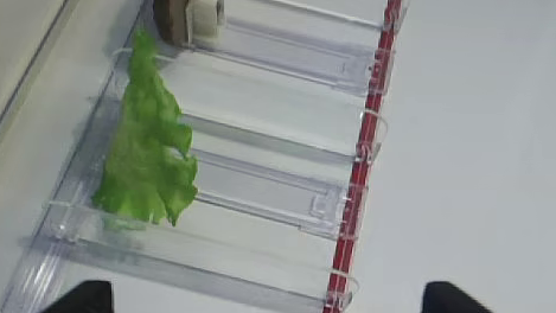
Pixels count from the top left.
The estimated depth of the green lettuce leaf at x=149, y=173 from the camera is 12 in.
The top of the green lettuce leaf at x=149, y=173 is 4 in above the table.
